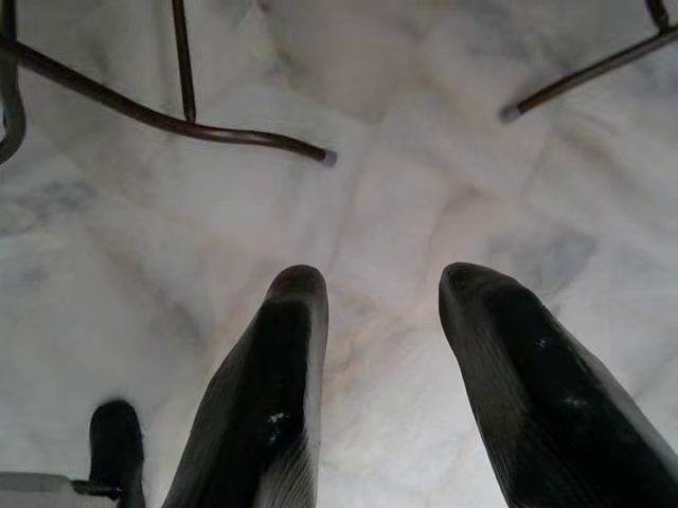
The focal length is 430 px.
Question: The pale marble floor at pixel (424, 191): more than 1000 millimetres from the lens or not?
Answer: No.

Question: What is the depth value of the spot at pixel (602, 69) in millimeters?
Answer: The depth is 717 millimetres.

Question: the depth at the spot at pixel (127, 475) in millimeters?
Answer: About 568 millimetres.

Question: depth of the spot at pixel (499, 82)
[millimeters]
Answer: I'd estimate 818 millimetres.

